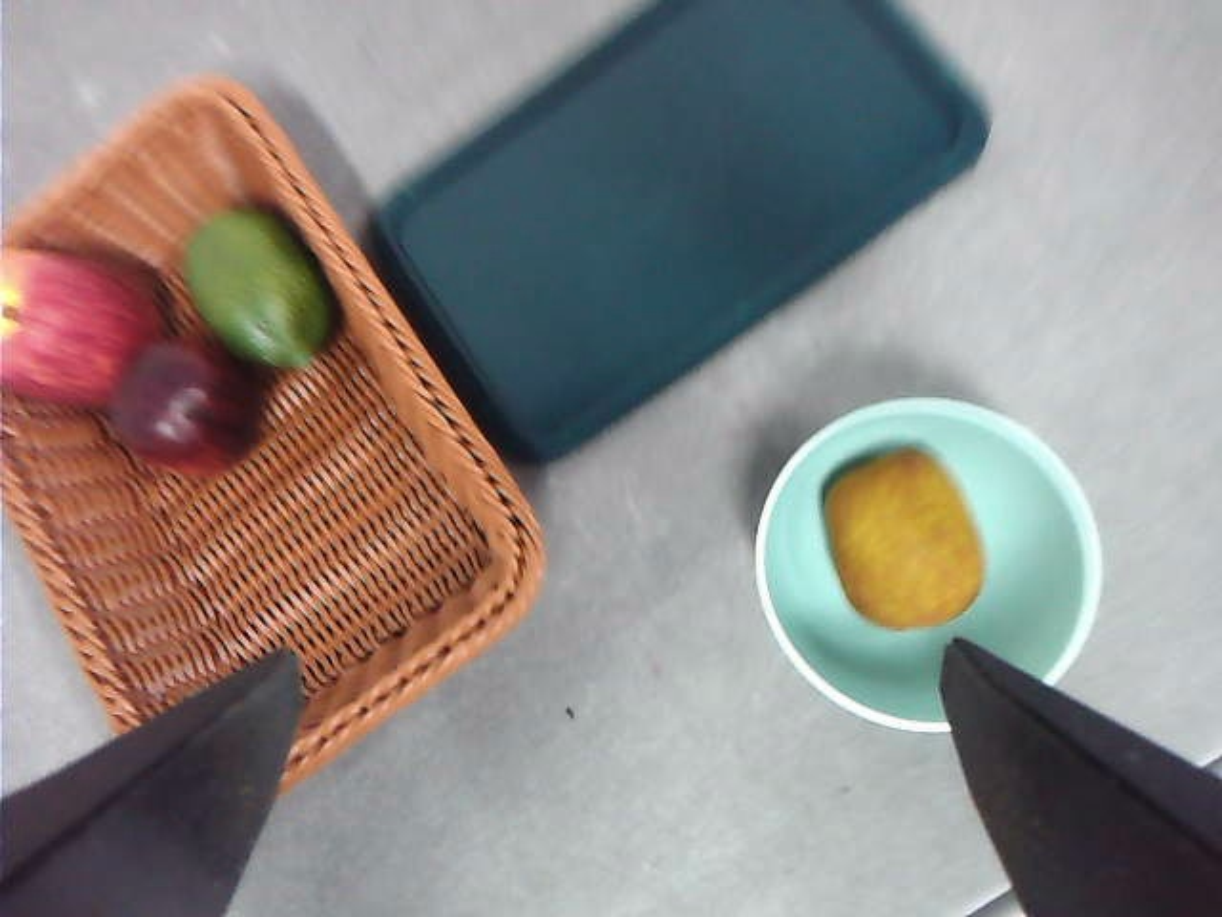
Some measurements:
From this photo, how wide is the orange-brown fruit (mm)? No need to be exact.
54 millimetres or so.
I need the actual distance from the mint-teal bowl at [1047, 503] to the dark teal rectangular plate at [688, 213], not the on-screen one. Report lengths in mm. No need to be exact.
~202 millimetres
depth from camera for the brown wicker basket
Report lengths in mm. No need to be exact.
Roughly 410 millimetres from the viewpoint.
